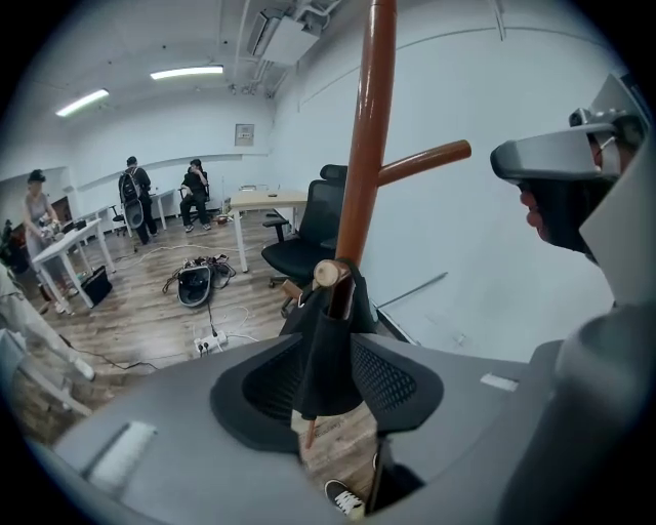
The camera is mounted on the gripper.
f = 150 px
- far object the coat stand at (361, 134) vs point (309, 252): point (309, 252)
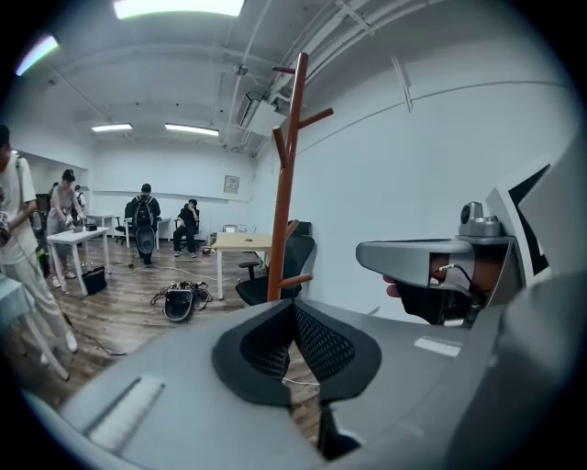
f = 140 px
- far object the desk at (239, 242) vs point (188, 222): point (188, 222)
